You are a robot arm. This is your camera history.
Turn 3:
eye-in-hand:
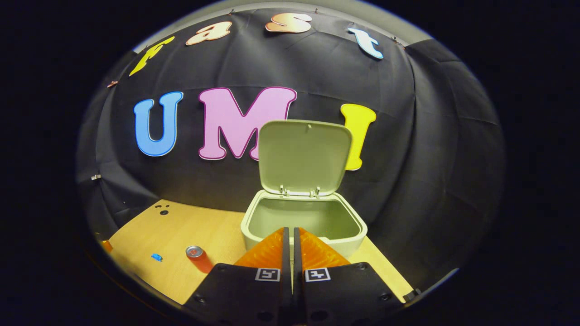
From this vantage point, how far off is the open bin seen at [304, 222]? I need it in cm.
34.1
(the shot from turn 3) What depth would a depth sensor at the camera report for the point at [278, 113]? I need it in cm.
45.5
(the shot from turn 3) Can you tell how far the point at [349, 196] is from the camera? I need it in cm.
64.1
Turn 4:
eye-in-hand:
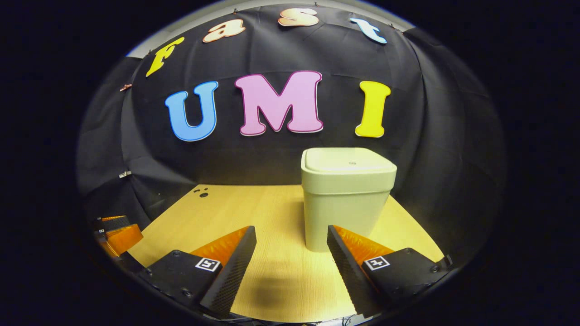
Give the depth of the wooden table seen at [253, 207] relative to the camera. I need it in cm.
59.2
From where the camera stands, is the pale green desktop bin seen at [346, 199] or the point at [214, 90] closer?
pale green desktop bin seen at [346, 199]
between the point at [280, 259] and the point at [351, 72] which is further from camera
point at [351, 72]
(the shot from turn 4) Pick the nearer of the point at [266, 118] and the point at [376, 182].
point at [376, 182]
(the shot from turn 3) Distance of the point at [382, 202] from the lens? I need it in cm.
67.8
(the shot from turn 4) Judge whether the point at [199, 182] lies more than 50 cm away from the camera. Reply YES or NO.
YES.
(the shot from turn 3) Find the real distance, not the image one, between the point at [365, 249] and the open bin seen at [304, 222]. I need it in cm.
31.6
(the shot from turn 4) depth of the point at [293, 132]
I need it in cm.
59.6
